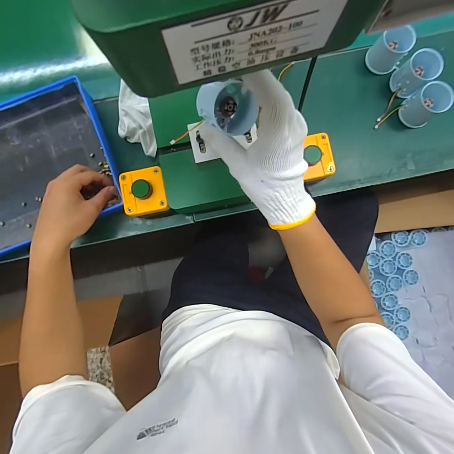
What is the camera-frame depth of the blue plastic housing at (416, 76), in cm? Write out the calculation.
Edges: (392, 92), (437, 51)
True size across the view ≈ 10.3 cm
Apparent size = √((437 − 392)² + (92 − 51)²) = 61 px
Focal length ≈ 250 px
Distance = focal length × true size ÷ apparent size = 250 × 10.3 ÷ 61 = 42.2 cm
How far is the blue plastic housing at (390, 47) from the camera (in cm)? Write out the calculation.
Edges: (410, 25), (370, 72)
True size across the view ≈ 10.3 cm
Apparent size = √((410 − 370)² + (72 − 25)²) = 62 px
Distance = focal length × true size ÷ apparent size = 250 × 10.3 ÷ 62 = 41.5 cm
